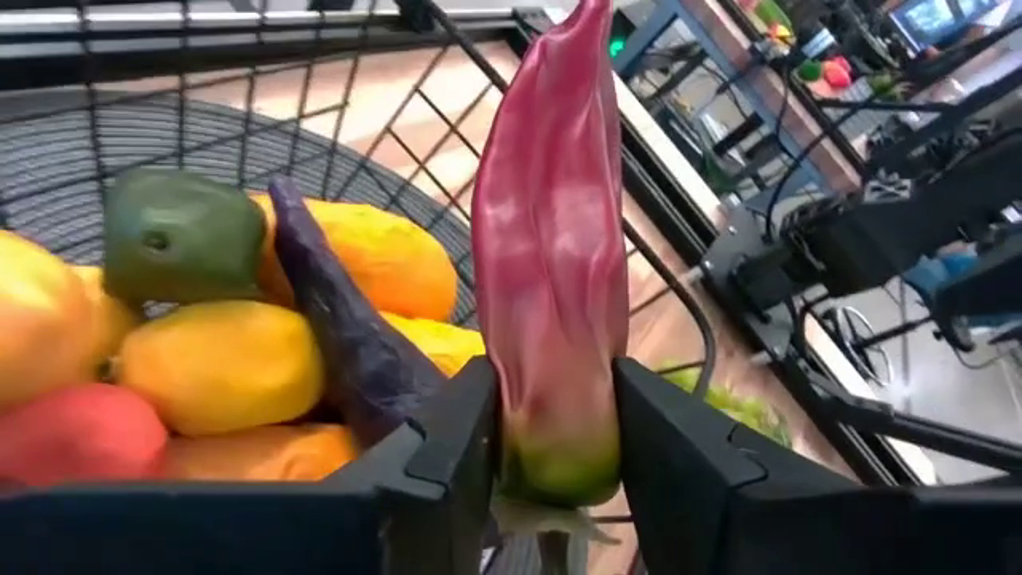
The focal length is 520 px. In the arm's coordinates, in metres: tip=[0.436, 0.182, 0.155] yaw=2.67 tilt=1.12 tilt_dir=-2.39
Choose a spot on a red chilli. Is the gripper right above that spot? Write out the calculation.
Red chilli: at (551, 256)
Spot straight below the gripper: (562, 382)
Offset right in the image: about -0.017 m
Offset up in the image: about 0.014 m
Image right, in the arm's axes = (cos(yaw), sin(yaw)) = (cos(2.67), sin(2.67)) = (-0.891, 0.454)
Image up, in the arm's axes = (-sin(yaw), cos(yaw)) = (-0.454, -0.891)
Move = offset right * image right + offset up * image up = -0.017 * (-0.891, 0.454) + 0.014 * (-0.454, -0.891) = (0.009, -0.020) m
Target = tip + move = (0.436, 0.182) + (0.009, -0.020) = (0.445, 0.162) m
Length of the move = sqrt(0.009^2 + (-0.020)^2) = 0.022 m
Lined up (within 0.02 m)? 0.022 >= 0.02, so no
